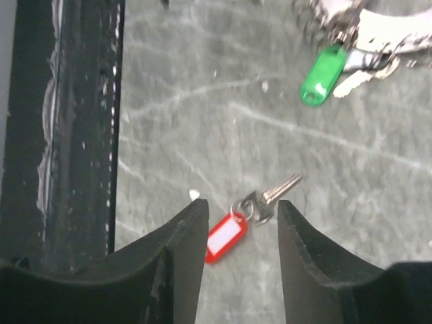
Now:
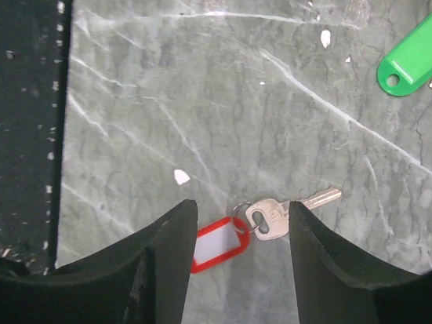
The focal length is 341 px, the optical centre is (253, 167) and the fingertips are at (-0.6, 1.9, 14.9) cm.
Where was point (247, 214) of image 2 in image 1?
[242, 207]
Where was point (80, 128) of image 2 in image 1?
[126, 179]
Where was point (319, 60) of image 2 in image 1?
[264, 99]
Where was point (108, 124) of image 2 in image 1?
[144, 172]
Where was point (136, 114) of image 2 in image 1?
[161, 161]
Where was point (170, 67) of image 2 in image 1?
[178, 127]
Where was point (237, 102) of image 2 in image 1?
[221, 136]
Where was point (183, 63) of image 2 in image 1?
[186, 122]
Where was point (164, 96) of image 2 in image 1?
[176, 145]
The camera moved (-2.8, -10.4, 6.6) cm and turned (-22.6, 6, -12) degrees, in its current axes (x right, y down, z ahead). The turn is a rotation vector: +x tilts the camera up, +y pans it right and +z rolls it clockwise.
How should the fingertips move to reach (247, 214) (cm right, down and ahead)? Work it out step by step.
In image 1: (242, 207)
Lens distortion: small
Without the rotation = (242, 207) rotated by (22.6, -6, 12) degrees = (211, 63)
Parallax in y = 63 - 214 = -151 px
Pixels from centre = 63 - 167 = -104 px
Depth = (focal length * move down - pixels from centre * move ahead) / parallax = (341 * (-10.4) - (-104) * 6.6) / (-151) = (-3546.4 - (-686.4)) / (-151) = -2860 / (-151) = 18.9 cm
Right of the camera = (x - centre x) * depth / focal length = (247 - 253) * 18.9 / 341 = -0.3 cm
Down from the camera = (y - centre y) * depth / focal length = (214 - 167) * 18.9 / 341 = 2.6 cm
From the fingertips = (right, down, depth) - fingertips = (-0.3, 2.6, 18.9) - (-0.6, 1.9, 14.9) = (0.3, 0.7, 4.0) cm
Between the fingers? no
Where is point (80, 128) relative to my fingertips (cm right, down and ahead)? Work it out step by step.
In image 1: (126, 179)
Lens distortion: small
Without the rotation = (126, 179) rotated by (22.6, -6, 12) degrees = (86, 1)
Parallax in y = 1 - 128 = -127 px
Pixels from centre = 1 - 167 = -166 px
Depth = (focal length * move down - pixels from centre * move ahead) / parallax = (341 * (-10.4) - (-166) * 6.6) / (-127) = (-3546.4 - (-1095.6)) / (-127) = -2450.8 / (-127) = 19.3 cm
Right of the camera = (x - centre x) * depth / focal length = (80 - 253) * 19.3 / 341 = -9.8 cm
Down from the camera = (y - centre y) * depth / focal length = (128 - 167) * 19.3 / 341 = -2.2 cm
From the fingertips = (right, down, depth) - fingertips = (-9.8, -2.2, 19.3) - (-0.6, 1.9, 14.9) = (-9.2, -4.1, 4.4) cm
Between the fingers? no
